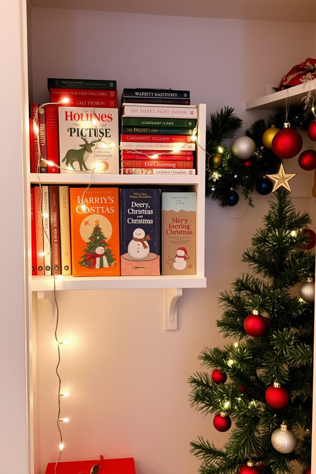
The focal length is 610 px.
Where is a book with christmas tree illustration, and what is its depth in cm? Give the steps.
Location: (95, 232)
Opposite edges: (93, 188), (96, 275)
Span in the image = sqrt((96 - 93)^2 + (275 - 188)^2) = 87 px
Physical span ≈ 21.5 cm
Distance from the camera = focal length * physical span / span in the image = 610 * 21.5 / 87 = 150.7 cm
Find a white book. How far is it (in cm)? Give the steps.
Location: (159, 111)
Opposite edges: (121, 109), (196, 111)
Span in the image = sqrt((196 - 121)^2 + (111 - 109)^2) = 75 px
Physical span ≈ 18.4 cm
Distance from the camera = focal length * physical span / span in the image = 610 * 18.4 / 75 = 149.7 cm
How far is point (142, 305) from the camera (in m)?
1.73
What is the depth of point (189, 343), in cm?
175.7
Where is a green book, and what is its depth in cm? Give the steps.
Location: (158, 122)
Opposite edges: (121, 121), (195, 123)
Span in the image = sqrt((195 - 121)^2 + (123 - 121)^2) = 74 px
Physical span ≈ 18.2 cm
Distance from the camera = focal length * physical span / span in the image = 610 * 18.2 / 74 = 150.0 cm
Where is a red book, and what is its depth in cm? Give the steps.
Location: (32, 233)
Opposite edges: (32, 187), (33, 274)
Span in the image = sqrt((33 - 32)^2 + (274 - 187)^2) = 87 px
Physical span ≈ 21.2 cm
Distance from the camera = focal length * physical span / span in the image = 610 * 21.2 / 87 = 148.6 cm
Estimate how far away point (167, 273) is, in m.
1.52
